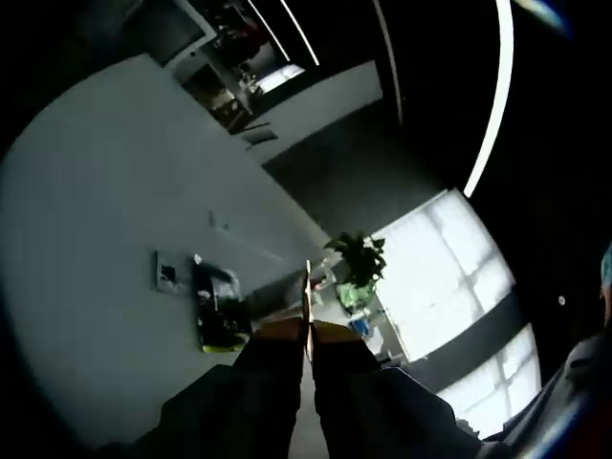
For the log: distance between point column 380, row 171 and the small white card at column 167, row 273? 308.8 cm
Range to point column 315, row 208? 303.6 cm
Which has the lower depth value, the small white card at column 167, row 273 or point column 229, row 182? the small white card at column 167, row 273
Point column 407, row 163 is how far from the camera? 276.6 cm
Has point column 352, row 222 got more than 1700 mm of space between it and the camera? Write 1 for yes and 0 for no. 1
